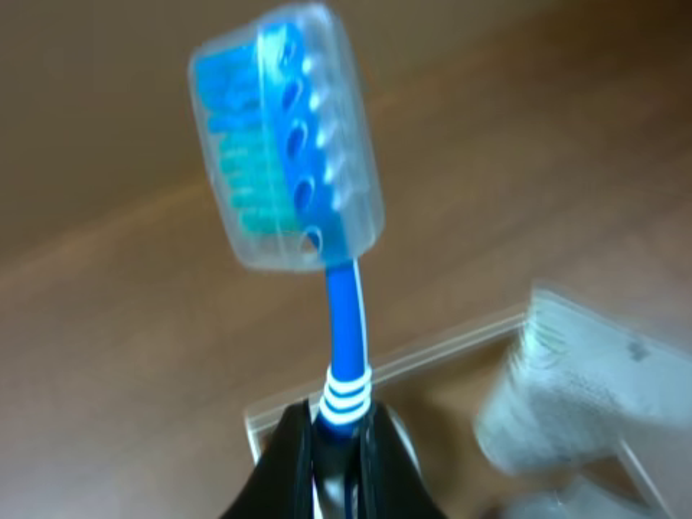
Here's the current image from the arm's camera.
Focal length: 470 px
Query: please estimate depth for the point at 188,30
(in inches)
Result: Maybe 14.9 in.
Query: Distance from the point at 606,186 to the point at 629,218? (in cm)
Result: About 3.9 cm apart.
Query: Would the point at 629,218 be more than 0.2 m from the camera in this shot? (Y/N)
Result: Y.
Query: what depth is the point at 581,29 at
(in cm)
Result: About 56.3 cm.
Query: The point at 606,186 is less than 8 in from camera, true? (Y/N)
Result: N.
